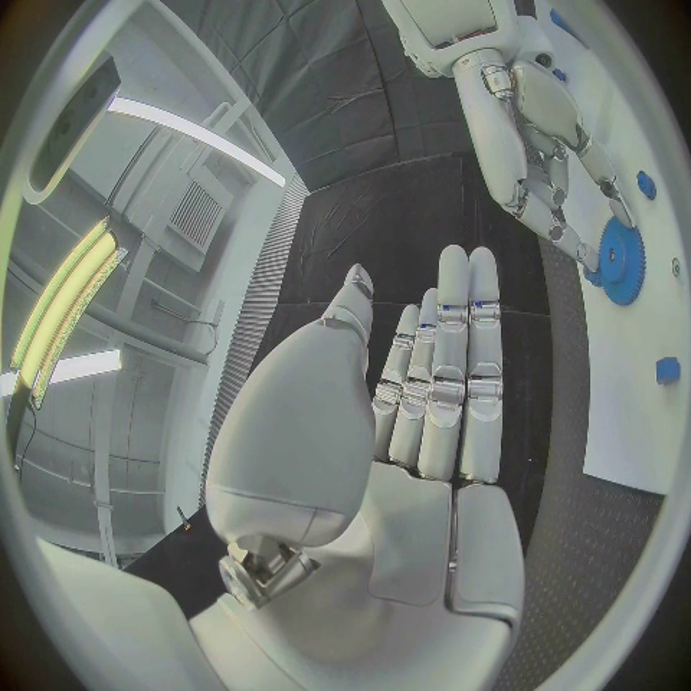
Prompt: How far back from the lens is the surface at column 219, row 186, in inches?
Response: 62.2

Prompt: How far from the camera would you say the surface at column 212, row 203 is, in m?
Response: 1.562

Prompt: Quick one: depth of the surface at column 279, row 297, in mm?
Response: 1161

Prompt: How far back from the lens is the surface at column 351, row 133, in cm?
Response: 91.1

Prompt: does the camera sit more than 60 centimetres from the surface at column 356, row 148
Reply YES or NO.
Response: YES

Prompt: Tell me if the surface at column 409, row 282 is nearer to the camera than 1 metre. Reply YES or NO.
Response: YES

